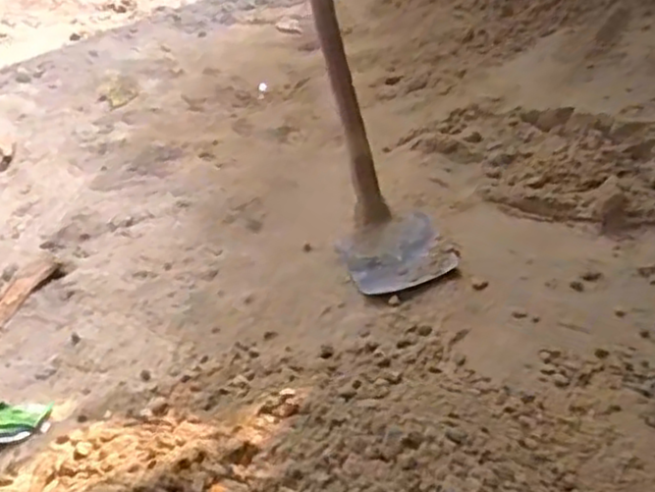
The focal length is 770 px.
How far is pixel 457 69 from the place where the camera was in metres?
1.962

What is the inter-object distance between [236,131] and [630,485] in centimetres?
122.7

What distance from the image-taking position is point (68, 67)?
2.107 meters

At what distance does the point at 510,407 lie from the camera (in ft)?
3.053

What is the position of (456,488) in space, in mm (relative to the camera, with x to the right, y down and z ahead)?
(123, 232, 723)

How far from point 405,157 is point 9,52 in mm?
1261

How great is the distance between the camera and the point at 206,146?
5.487ft

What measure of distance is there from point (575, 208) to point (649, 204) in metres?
0.118

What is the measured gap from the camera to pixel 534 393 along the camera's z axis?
0.956 meters

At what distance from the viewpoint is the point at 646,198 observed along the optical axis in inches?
50.09

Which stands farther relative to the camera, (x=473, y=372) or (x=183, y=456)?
(x=473, y=372)

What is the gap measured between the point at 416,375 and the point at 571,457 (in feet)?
0.751

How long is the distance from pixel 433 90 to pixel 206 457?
125.3cm

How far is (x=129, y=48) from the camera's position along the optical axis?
221.2cm

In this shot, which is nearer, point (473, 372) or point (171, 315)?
point (473, 372)

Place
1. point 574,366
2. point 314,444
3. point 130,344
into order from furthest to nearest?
point 130,344 → point 574,366 → point 314,444

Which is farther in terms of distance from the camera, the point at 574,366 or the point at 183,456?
the point at 574,366

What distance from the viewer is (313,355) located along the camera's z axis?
1086mm

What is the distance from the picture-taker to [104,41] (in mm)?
2273

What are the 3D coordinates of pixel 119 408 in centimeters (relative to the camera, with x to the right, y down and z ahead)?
(-27.9, 21.7, 102.6)

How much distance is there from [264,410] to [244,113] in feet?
3.629

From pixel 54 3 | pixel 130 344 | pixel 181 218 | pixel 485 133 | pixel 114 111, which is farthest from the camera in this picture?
pixel 54 3

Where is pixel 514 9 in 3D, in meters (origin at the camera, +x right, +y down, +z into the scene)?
(0.524, -0.663, 2.162)
